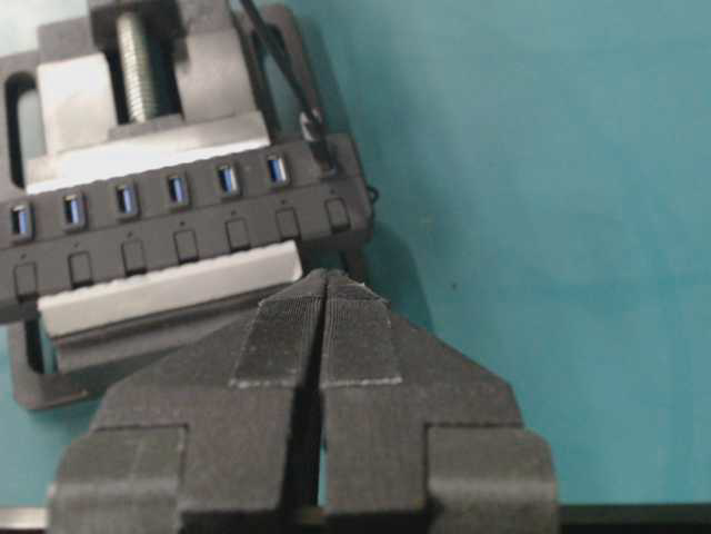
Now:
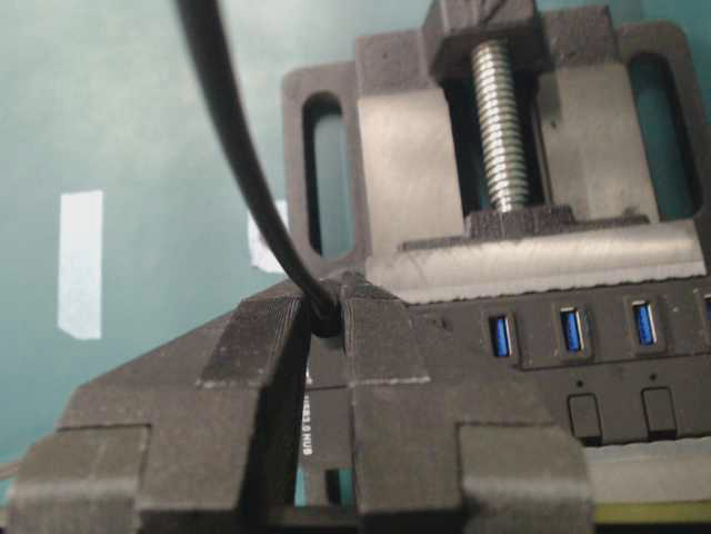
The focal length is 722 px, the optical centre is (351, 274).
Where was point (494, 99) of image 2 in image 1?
[132, 50]
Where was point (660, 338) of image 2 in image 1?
[237, 188]
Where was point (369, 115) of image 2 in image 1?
[47, 75]
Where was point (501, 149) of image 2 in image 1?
[136, 83]
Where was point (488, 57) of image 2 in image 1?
[126, 23]
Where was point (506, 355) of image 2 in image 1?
[128, 212]
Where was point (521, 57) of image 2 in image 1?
[158, 26]
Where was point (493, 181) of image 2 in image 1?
[131, 105]
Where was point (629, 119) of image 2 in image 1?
[239, 64]
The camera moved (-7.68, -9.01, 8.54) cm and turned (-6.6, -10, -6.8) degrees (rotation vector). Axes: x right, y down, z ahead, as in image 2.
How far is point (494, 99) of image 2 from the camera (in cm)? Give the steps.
Match in image 1: (132, 50)
Lens distortion: small
Without the rotation = (132, 50) rotated by (6.6, 10, 6.8) degrees = (290, -53)
Shift in x = 290 − 494 = -204 px
Pixels from centre = 290 − 351 = -61 px
Depth = (focal length × move right − pixels from centre × move ahead) ÷ shift = (722 × (-7.68) − (-61) × 8.54) ÷ (-204) = (-5544.96 − (-520.94)) ÷ (-204) = -5024.02 ÷ (-204) = 24.6 cm
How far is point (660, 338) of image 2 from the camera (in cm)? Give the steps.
Match in image 1: (237, 188)
Lens distortion: small
Without the rotation = (237, 188) rotated by (6.6, 10, 6.8) degrees = (379, 98)
Shift in x = 379 − 660 = -281 px
Pixels from centre = 379 − 351 = 28 px
Depth = (focal length × move right − pixels from centre × move ahead) ÷ shift = (722 × (-7.68) − 28 × 8.54) ÷ (-281) = (-5544.96 − 239.12) ÷ (-281) = -5784.08 ÷ (-281) = 20.6 cm
